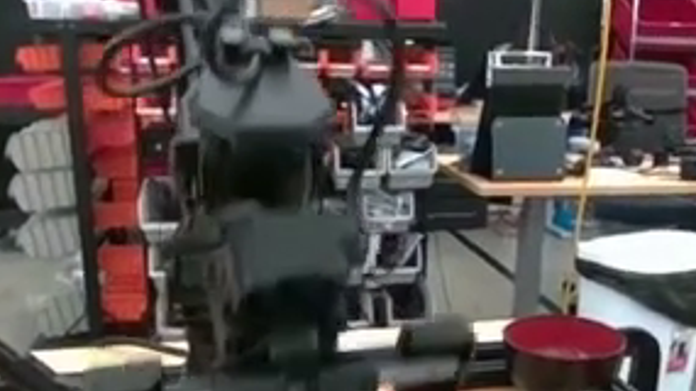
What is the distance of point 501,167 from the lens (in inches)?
94.61

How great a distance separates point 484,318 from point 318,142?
9.884 ft

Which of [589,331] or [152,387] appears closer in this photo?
[152,387]

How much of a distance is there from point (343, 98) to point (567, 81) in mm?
690

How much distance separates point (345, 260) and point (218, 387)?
0.078 meters

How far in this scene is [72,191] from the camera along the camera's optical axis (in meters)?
2.705

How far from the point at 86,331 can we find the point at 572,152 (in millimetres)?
1790

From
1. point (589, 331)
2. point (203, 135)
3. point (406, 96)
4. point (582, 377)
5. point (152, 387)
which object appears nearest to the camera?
point (152, 387)

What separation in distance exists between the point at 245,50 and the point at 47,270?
2770 mm

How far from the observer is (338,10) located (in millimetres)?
2348

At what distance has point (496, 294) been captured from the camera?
363.6 centimetres

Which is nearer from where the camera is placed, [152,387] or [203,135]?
[152,387]

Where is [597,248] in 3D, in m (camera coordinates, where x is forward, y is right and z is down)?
(2.319, 0.749, 0.158)

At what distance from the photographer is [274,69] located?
400 millimetres

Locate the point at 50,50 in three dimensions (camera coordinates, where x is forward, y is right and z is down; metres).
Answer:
(2.624, -0.938, -0.452)

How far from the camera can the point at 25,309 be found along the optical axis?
124.58 inches

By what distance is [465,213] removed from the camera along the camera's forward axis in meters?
4.914

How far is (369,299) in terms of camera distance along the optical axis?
247.4 centimetres

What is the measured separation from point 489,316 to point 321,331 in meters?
3.054

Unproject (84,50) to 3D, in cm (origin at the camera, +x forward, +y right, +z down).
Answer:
(261.7, -82.9, -45.1)

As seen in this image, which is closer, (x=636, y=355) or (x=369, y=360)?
(x=369, y=360)

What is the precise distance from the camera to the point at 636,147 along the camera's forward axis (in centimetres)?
287.3

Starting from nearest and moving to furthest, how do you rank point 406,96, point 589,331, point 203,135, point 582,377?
point 203,135
point 582,377
point 589,331
point 406,96
